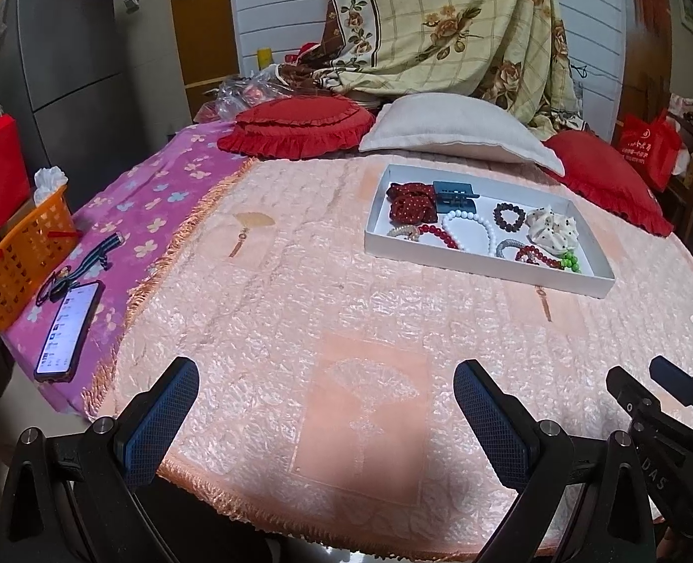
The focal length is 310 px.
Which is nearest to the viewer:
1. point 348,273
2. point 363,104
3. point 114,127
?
point 348,273

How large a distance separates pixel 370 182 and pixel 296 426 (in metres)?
0.394

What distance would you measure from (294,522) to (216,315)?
0.212m

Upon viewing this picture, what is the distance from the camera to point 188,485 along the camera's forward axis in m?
0.173

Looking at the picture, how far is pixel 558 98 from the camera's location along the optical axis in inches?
31.42

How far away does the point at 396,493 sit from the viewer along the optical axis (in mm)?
175

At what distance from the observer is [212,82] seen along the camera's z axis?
1.140 metres

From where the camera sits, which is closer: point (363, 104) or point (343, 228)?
point (343, 228)

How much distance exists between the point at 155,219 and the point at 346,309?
1.269 feet

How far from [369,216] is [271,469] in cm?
29.3

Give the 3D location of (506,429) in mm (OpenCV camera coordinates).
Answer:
(45, 41, 69)

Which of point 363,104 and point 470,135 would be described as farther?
point 363,104

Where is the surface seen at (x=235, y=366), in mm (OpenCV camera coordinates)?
(-97, 75, 249)

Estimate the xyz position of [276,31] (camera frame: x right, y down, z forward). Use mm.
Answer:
(-281, -1083, 969)

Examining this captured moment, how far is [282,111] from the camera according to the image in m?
0.597

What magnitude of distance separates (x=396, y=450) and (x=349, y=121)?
586 mm

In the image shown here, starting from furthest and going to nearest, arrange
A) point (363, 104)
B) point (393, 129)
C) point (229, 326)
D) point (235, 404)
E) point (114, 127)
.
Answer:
1. point (114, 127)
2. point (363, 104)
3. point (393, 129)
4. point (229, 326)
5. point (235, 404)

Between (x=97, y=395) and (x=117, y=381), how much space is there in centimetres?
5.0

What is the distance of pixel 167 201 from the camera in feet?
1.601

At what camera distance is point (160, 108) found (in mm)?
1272

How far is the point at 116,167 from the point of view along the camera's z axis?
1.084 meters

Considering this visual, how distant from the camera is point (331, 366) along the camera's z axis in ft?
0.831

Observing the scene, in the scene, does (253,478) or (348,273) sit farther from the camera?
(348,273)
